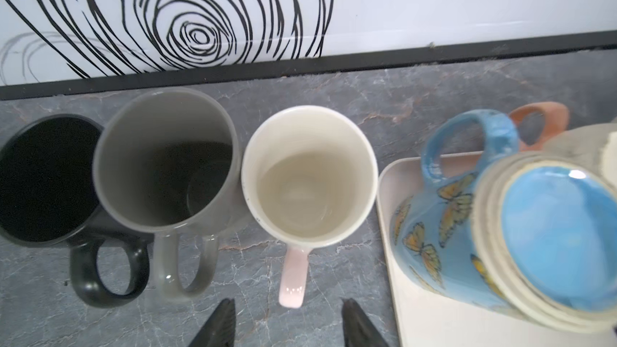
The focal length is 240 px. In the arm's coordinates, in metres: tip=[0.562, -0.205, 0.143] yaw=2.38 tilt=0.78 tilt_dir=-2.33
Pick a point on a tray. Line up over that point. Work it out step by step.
Tray: pixel (463, 343)
Where the gripper would land: (287, 293)
Offset right in the image ≈ 0.148 m
Offset up in the image ≈ -0.048 m
Image right, in the arm's axes = (cos(yaw), sin(yaw)) = (cos(2.38), sin(2.38)) = (-0.724, 0.690)
Image up, in the arm's axes = (-sin(yaw), cos(yaw)) = (-0.690, -0.724)
Move = offset right × image right + offset up × image up = 0.148 × (-0.724, 0.690) + (-0.048) × (-0.690, -0.724) = (-0.074, 0.137) m
New position = tip + move = (0.562, -0.205) + (-0.074, 0.137) = (0.488, -0.068) m
Distance to move = √((-0.074)² + 0.137²) = 0.156 m
Lined up to begin with (within 0.02 m)? 0.156 ≥ 0.02, so no
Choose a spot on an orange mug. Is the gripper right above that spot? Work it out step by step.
Orange mug: pixel (554, 111)
Where the gripper would land: (287, 293)
Offset right in the image ≈ 0.219 m
Offset up in the image ≈ 0.122 m
Image right, in the arm's axes = (cos(yaw), sin(yaw)) = (cos(2.38), sin(2.38)) = (-0.724, 0.690)
Image up, in the arm's axes = (-sin(yaw), cos(yaw)) = (-0.690, -0.724)
Move = offset right × image right + offset up × image up = 0.219 × (-0.724, 0.690) + 0.122 × (-0.690, -0.724) = (-0.243, 0.063) m
New position = tip + move = (0.562, -0.205) + (-0.243, 0.063) = (0.319, -0.142) m
Distance to move = √((-0.243)² + 0.063²) = 0.251 m
Lined up (within 0.02 m)? 0.251 ≥ 0.02, so no
